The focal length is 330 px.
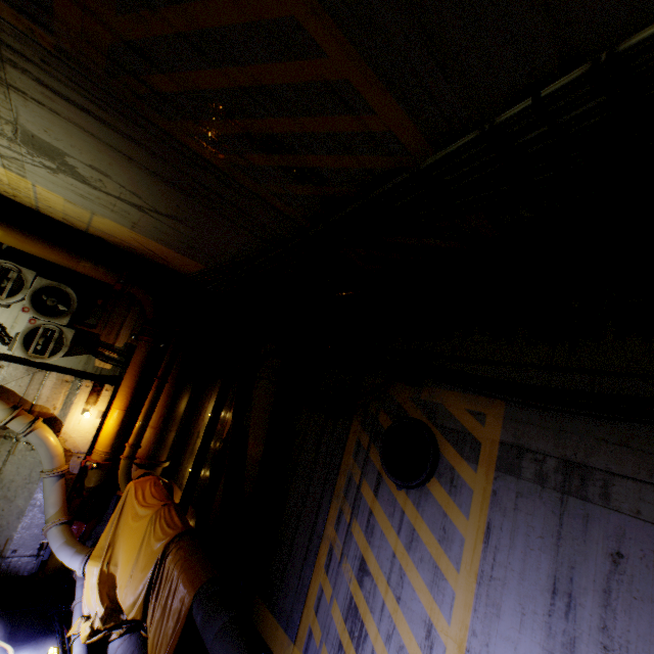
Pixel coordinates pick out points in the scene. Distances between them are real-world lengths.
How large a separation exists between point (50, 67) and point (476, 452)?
215 inches

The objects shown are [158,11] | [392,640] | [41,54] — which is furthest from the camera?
[392,640]

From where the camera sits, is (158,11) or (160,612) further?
(160,612)

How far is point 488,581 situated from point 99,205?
24.5ft

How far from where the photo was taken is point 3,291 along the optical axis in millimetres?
6473

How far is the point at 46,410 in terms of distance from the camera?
23.1ft

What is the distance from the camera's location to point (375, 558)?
3.92 meters

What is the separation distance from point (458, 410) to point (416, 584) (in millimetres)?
1893

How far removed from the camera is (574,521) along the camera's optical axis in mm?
2764

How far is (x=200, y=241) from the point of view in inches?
233

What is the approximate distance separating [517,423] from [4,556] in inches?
383

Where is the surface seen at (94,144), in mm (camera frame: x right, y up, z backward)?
(-2730, 2142, -3840)

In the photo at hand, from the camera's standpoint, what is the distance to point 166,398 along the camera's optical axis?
8.01m

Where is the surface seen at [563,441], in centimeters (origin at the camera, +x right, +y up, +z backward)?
(218, -106, -301)

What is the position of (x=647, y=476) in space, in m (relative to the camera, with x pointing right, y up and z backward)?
(2.50, -1.17, -2.55)

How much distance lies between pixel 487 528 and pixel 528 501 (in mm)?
492

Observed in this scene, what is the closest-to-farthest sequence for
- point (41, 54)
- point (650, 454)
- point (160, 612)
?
point (650, 454) → point (41, 54) → point (160, 612)

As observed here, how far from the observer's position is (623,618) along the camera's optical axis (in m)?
2.39

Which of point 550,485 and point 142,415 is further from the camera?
point 142,415

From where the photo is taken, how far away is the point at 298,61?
218cm

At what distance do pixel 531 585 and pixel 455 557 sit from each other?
0.69 metres

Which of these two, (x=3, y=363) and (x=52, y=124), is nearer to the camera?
(x=52, y=124)

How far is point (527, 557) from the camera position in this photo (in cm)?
290
